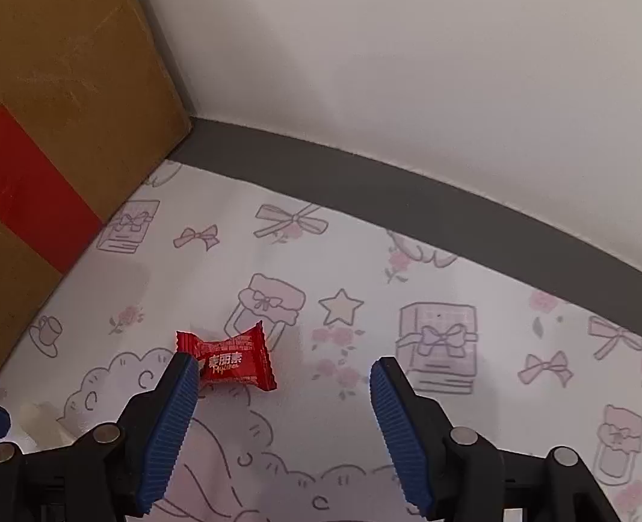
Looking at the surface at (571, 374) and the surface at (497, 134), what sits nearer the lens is the surface at (571, 374).
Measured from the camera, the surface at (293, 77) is 197 mm away.
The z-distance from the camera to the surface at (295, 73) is 194 mm.
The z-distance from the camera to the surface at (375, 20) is 144 mm.
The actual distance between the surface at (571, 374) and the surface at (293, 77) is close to 215 mm.
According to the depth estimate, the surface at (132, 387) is 156 mm from the camera.
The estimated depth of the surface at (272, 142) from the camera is 238 mm.
